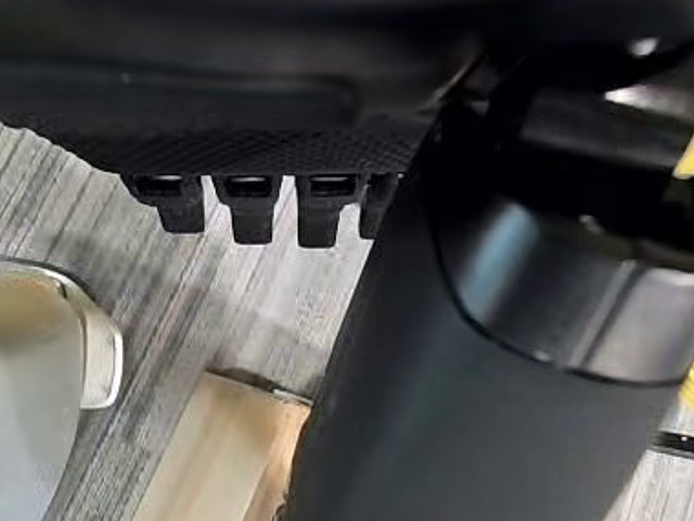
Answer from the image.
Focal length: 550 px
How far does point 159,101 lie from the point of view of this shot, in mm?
62 mm

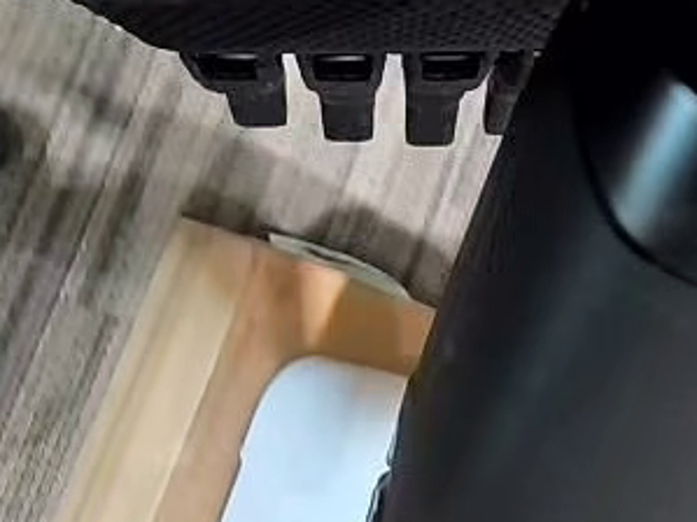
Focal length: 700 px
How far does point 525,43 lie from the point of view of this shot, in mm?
99 mm

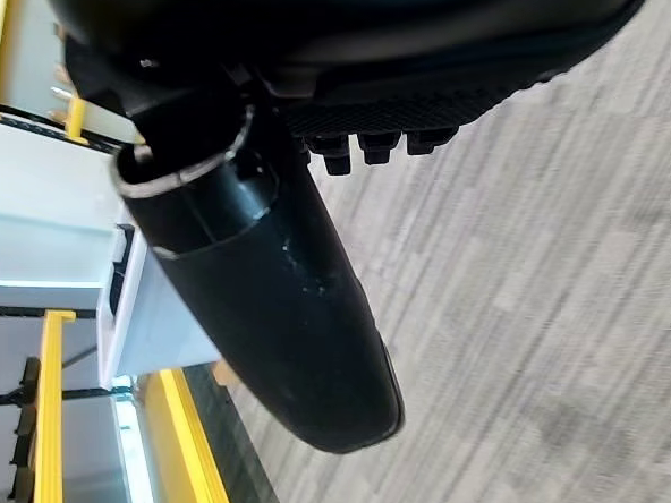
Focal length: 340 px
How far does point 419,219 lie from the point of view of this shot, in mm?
746 mm

